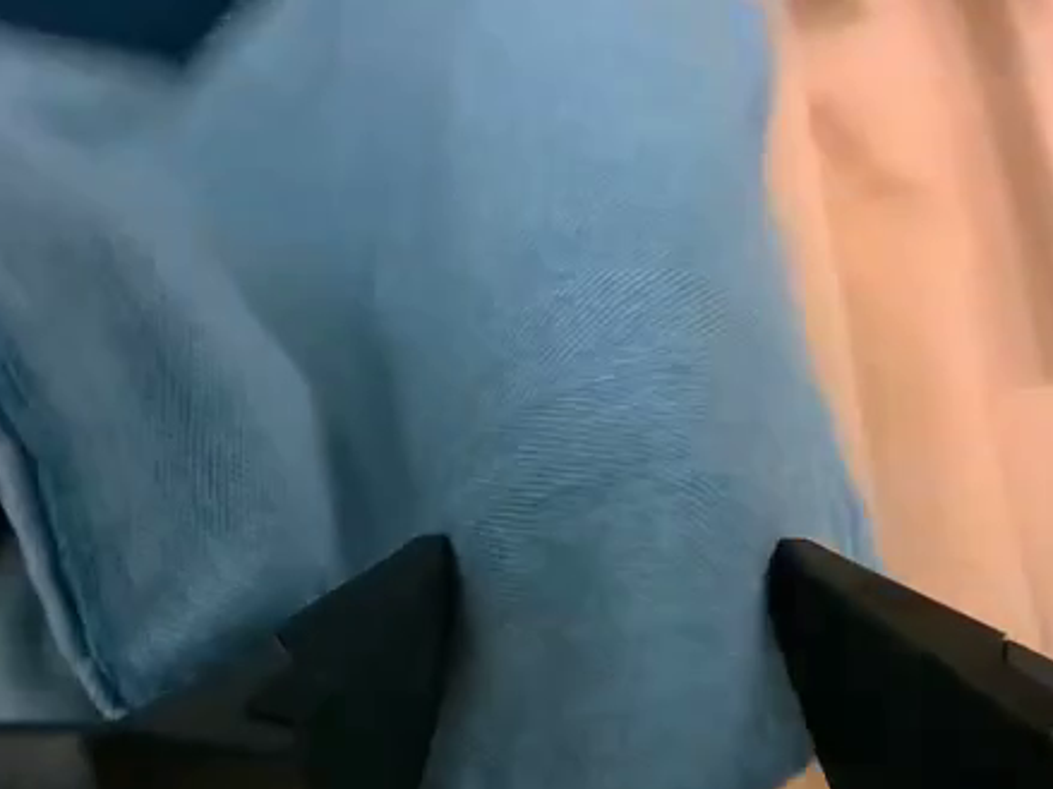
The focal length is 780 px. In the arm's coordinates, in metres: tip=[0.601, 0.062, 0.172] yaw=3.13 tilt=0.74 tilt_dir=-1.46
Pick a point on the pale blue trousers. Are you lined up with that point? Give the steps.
Pale blue trousers: at (538, 382)
Spot straight below the gripper: (616, 575)
Gap right in the image ≈ -0.010 m
Gap up in the image ≈ 0.026 m
Image right, in the arm's axes = (cos(yaw), sin(yaw)) = (cos(3.13), sin(3.13)) = (-1.000, 0.012)
Image up, in the arm's axes = (-sin(yaw), cos(yaw)) = (-0.012, -1.000)
Move = gap right * image right + gap up * image up = -0.010 * (-1.000, 0.012) + 0.026 * (-0.012, -1.000) = (0.010, -0.026) m
Target = tip + move = (0.601, 0.062) + (0.010, -0.026) = (0.611, 0.036) m
Distance to move = sqrt(0.010^2 + (-0.026)^2) = 0.028 m
Lined up (within 0.02 m)? 0.028 >= 0.02, so no
